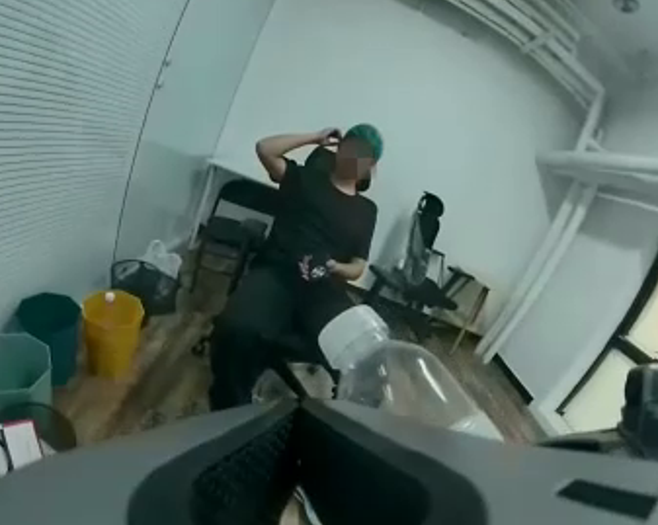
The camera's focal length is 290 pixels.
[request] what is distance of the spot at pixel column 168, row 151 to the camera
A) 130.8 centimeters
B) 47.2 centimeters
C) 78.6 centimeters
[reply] A
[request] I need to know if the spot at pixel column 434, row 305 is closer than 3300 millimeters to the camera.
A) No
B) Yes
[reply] B
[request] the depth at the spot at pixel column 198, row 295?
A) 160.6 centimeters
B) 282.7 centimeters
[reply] A
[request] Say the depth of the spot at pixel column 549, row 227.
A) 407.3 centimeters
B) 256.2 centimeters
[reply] B
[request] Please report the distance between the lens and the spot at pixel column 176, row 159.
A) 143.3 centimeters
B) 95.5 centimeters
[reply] A
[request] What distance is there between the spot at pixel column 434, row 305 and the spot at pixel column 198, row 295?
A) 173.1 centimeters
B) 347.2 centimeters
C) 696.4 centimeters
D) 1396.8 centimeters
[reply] A
